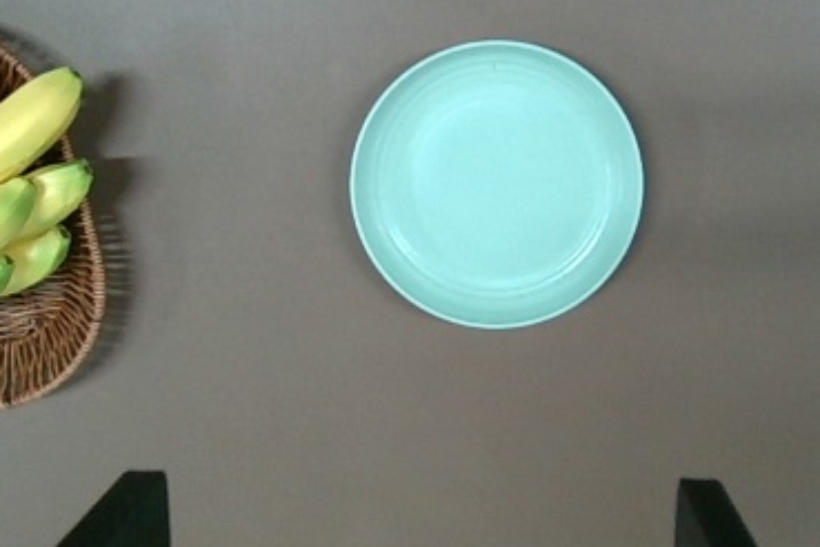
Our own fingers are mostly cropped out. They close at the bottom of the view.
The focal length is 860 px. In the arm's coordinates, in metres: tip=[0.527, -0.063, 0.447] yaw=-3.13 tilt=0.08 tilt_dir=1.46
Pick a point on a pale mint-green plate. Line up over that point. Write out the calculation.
Pale mint-green plate: at (498, 170)
Where the gripper would land: (469, 185)
Offset right in the image ~ 0.020 m
Offset up in the image ~ 0.010 m
Image right, in the arm's axes = (cos(yaw), sin(yaw)) = (cos(-3.13), sin(-3.13)) = (-1.000, -0.012)
Image up, in the arm's axes = (-sin(yaw), cos(yaw)) = (0.012, -1.000)
Move = offset right * image right + offset up * image up = 0.020 * (-1.000, -0.012) + 0.010 * (0.012, -1.000) = (-0.020, -0.010) m
Goal = tip + move = (0.527, -0.063) + (-0.020, -0.010) = (0.507, -0.073) m
Distance to move = sqrt((-0.020)**2 + (-0.010)**2) = 0.022 m
Lined up before moving (within 0.02 m)? 0.022 >= 0.02, so no
